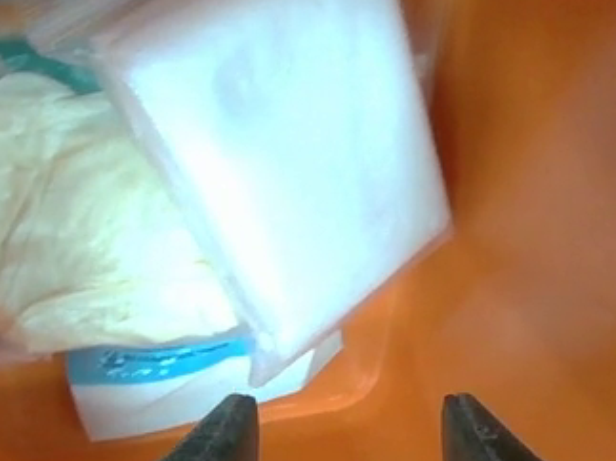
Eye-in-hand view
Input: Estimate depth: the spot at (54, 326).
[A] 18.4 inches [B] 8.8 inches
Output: B
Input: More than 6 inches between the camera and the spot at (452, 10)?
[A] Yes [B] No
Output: A
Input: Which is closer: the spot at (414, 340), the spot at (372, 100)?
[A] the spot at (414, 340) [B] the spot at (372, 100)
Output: B
